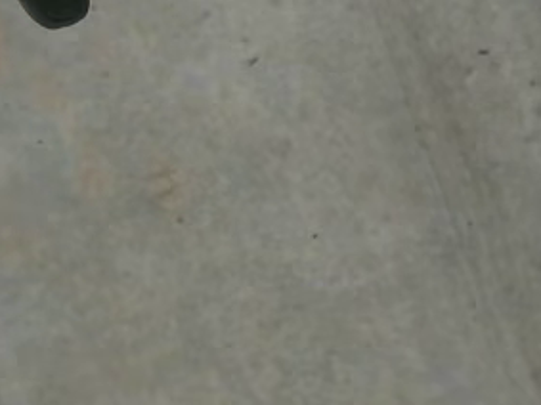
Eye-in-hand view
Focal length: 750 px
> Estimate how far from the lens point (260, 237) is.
Estimated at 69.4 centimeters.
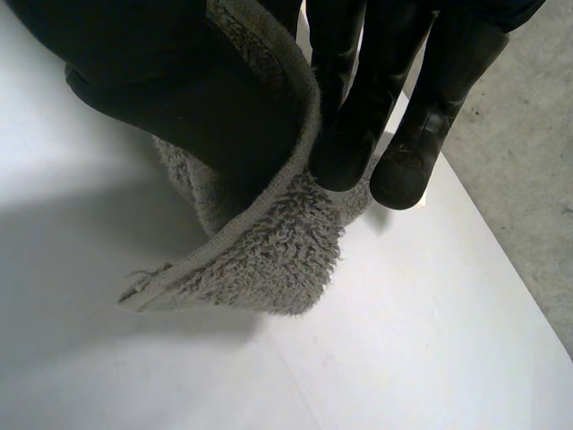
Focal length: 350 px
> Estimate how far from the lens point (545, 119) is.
Estimated at 52.6 centimeters.
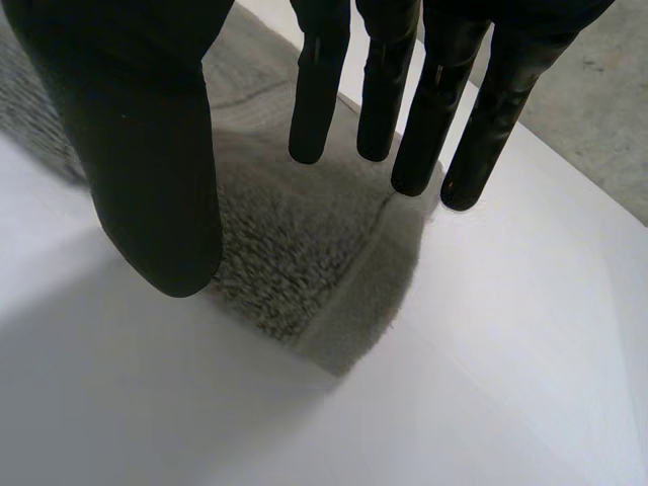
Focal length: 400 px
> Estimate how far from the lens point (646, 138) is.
Estimated at 54.0 centimeters.
